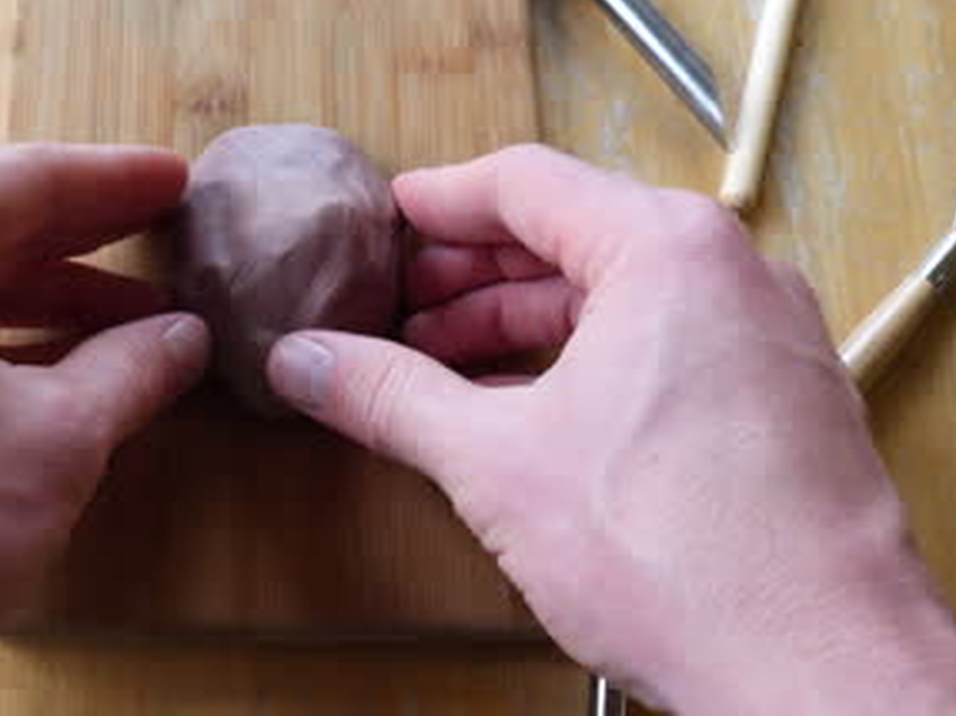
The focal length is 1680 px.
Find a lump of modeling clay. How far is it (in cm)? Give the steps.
Position in the image: (285, 245)
Edges: (242, 396), (319, 128)
Size in the image = sqrt((319 - 242)^2 + (396 - 128)^2) = 279 px
True size: about 7.6 cm
Distance = focal length * true size / size in the image = 1680 * 7.6 / 279 = 45.8 cm
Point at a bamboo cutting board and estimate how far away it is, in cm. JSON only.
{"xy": [208, 75], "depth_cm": 51.4}
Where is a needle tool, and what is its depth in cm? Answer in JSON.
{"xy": [770, 58], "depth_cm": 54.3}
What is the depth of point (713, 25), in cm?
56.1
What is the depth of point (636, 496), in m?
0.374
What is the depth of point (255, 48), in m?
0.518
